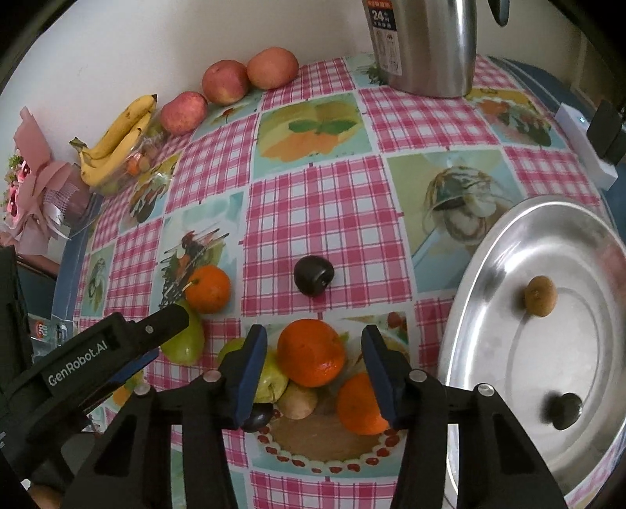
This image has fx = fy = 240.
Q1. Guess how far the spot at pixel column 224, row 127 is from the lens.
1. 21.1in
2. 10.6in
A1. 2. 10.6in

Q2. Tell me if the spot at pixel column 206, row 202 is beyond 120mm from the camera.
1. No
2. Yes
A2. 2. Yes

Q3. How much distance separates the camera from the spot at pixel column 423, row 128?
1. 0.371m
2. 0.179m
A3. 2. 0.179m

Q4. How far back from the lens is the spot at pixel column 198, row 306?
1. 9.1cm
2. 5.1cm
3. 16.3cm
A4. 3. 16.3cm

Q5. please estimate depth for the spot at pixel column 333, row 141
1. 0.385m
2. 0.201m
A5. 2. 0.201m

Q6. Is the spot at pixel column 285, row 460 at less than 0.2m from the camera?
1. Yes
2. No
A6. 1. Yes

